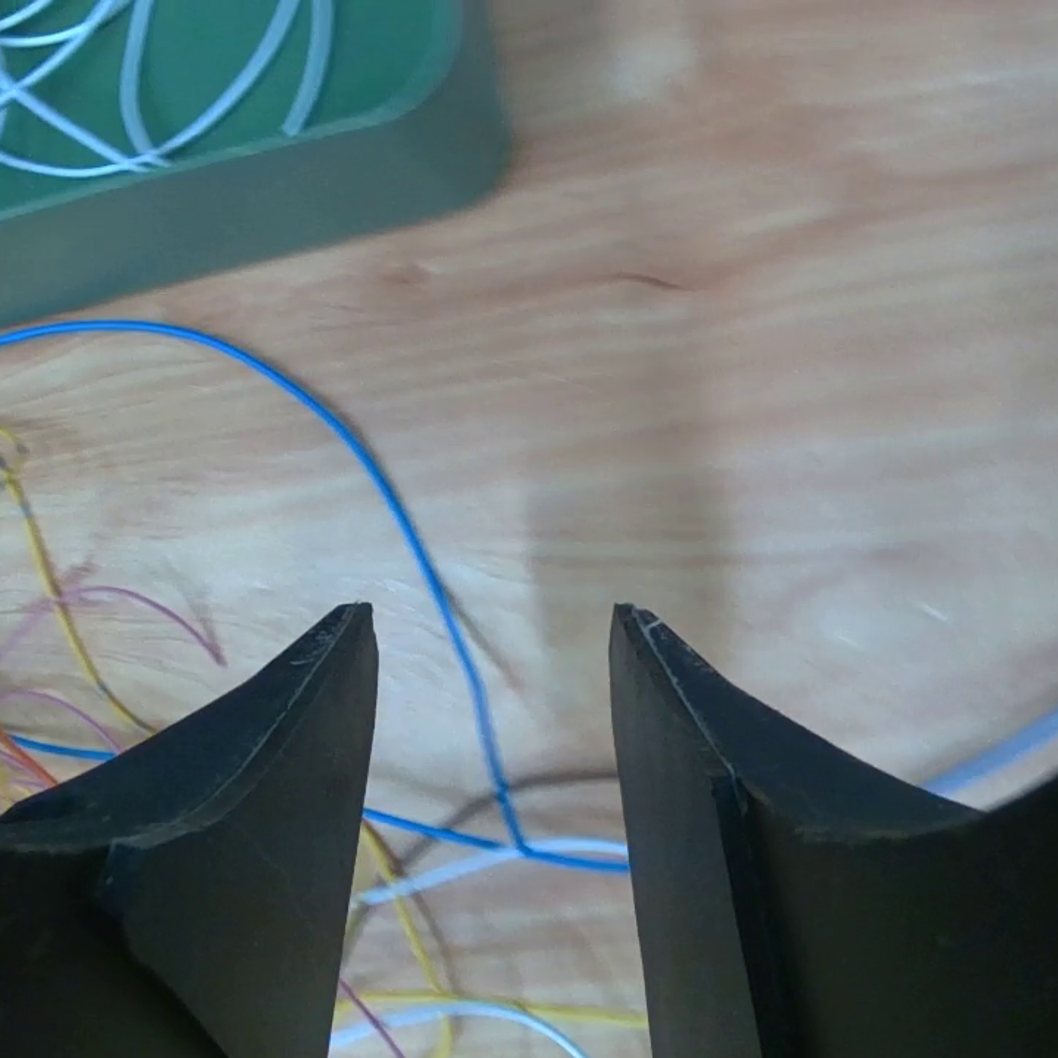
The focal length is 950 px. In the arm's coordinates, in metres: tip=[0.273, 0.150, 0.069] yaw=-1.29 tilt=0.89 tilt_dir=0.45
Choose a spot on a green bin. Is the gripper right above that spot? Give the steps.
Green bin: pixel (227, 187)
Spot straight below the gripper: (545, 602)
Offset right in the image ≈ -0.046 m
Offset up in the image ≈ 0.076 m
Image right, in the arm's axes = (cos(yaw), sin(yaw)) = (cos(-1.29), sin(-1.29)) = (0.277, -0.961)
Image up, in the arm's axes = (-sin(yaw), cos(yaw)) = (0.961, 0.277)
Move = offset right × image right + offset up × image up = -0.046 × (0.277, -0.961) + 0.076 × (0.961, 0.277) = (0.060, 0.065) m
Target = tip + move = (0.273, 0.150) + (0.060, 0.065) = (0.333, 0.215) m
Length of the move = √(0.060² + 0.065²) = 0.088 m
Lined up (within 0.02 m)? 0.088 ≥ 0.02, so no
